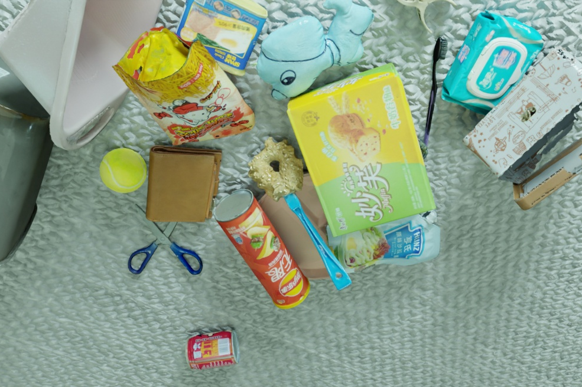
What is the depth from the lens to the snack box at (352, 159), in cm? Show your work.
Opposite edges: (340, 79), (387, 222)
Real span parallel to the image plane ≈ 21.5 cm
Span in pixels = √((387 − 340)² + (222 − 79)²) = 151 px
Focal length ≈ 540 px
Distance from the camera = focal length × real span / span in pixels = 540 × 21.5 / 151 = 76.9 cm
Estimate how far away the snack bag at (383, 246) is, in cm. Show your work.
Opposite edges: (331, 249), (440, 233)
Real span parallel to the image plane ≈ 18.2 cm
Span in pixels = √((440 − 331)² + (249 − 233)²) = 110 px
Distance from the camera = focal length × real span / span in pixels = 540 × 18.2 / 110 = 89.3 cm
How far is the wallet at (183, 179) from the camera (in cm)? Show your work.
Opposite edges: (183, 147), (183, 222)
Real span parallel to the image plane ≈ 11.5 cm
Span in pixels = 222 − 147 = 75 px
Distance from the camera = focal length × real span / span in pixels = 540 × 11.5 / 75 = 82.8 cm
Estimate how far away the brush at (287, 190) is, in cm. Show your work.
Opposite edges: (254, 155), (350, 280)
Real span parallel to the image plane ≈ 23.8 cm
Span in pixels = √((350 − 254)² + (280 − 155)²) = 158 px
Distance from the camera = focal length × real span / span in pixels = 540 × 23.8 / 158 = 81.3 cm
